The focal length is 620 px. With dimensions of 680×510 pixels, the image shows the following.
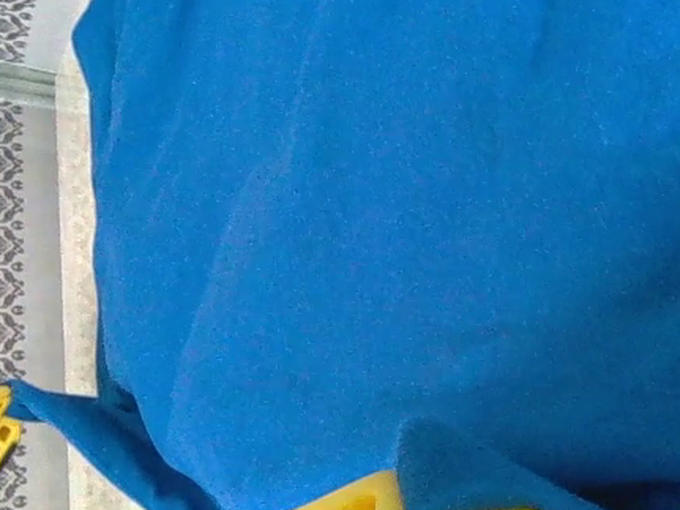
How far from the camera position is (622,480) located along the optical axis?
136 mm

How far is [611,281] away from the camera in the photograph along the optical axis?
0.144 metres

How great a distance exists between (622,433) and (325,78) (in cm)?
16.3

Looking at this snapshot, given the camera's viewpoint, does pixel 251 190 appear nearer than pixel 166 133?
Yes

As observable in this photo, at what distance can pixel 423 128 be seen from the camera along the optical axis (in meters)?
0.199

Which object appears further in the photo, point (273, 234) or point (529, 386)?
point (273, 234)

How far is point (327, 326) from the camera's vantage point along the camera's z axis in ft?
0.761

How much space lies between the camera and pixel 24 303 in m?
0.854

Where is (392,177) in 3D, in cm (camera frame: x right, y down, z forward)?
(1.8, -2.6, 21.0)

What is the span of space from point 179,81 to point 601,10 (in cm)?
28.4

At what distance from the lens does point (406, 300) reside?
0.202 meters

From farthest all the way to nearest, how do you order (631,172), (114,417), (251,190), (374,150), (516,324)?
1. (114,417)
2. (251,190)
3. (374,150)
4. (516,324)
5. (631,172)

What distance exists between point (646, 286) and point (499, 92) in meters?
0.071

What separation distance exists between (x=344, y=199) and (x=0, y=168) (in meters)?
0.824

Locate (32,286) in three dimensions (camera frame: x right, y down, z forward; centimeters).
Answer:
(-40.9, 4.3, 86.6)

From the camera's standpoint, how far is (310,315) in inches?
9.43

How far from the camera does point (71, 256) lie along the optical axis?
2.509 feet

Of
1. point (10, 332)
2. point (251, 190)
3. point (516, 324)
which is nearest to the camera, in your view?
point (516, 324)

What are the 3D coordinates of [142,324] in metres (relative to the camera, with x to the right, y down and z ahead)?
(-0.117, 0.042, 0.383)

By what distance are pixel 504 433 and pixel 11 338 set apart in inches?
32.17

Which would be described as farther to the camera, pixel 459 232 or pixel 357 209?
pixel 357 209

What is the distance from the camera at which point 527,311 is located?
0.537ft

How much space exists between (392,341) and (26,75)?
90.8 cm
